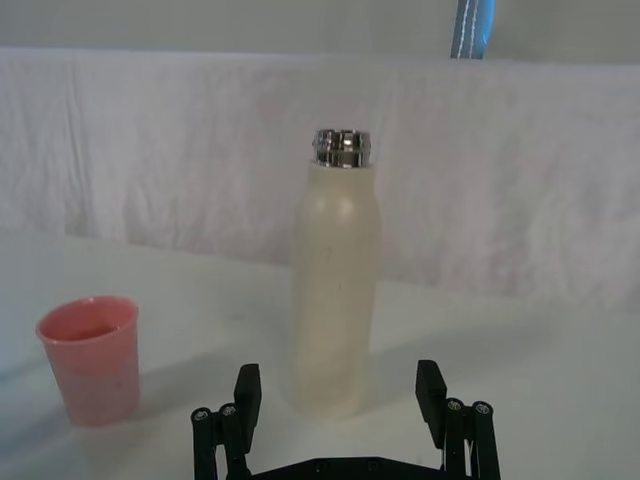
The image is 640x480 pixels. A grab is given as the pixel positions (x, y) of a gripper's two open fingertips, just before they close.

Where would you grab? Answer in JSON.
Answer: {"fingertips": [[25, 368], [156, 333]]}

